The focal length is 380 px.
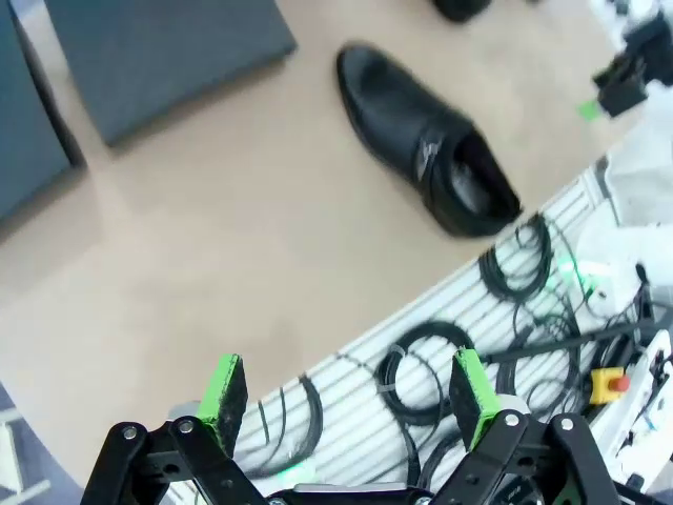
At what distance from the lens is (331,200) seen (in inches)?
16.18

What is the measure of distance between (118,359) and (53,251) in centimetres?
13.9

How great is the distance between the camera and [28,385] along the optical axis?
0.32 meters

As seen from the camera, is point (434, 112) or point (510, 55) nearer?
point (434, 112)

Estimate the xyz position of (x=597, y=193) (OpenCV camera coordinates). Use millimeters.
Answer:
(592, -144, 711)

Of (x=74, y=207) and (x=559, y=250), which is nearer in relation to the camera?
(x=74, y=207)

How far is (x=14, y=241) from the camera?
1.042ft

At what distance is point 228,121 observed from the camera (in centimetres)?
38.3

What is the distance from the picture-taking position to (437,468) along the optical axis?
601mm

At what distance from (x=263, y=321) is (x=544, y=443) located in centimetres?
33.5

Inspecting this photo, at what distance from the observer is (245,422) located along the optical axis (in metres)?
0.52

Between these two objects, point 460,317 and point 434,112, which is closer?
point 434,112

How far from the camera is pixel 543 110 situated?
1.616 ft

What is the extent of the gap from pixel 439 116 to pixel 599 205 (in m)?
0.60

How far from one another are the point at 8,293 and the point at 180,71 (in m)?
0.31

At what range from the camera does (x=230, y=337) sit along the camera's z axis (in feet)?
1.26

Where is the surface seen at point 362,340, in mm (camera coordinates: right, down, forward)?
(39, 129, 576)

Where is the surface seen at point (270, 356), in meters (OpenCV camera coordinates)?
(-0.071, 0.107, 0.394)

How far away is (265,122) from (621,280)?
682 mm

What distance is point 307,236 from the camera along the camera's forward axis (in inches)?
15.91

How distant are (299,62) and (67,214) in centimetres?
31.2

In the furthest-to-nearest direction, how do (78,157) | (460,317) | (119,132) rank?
(460,317) > (78,157) > (119,132)

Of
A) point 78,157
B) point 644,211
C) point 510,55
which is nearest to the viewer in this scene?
point 78,157
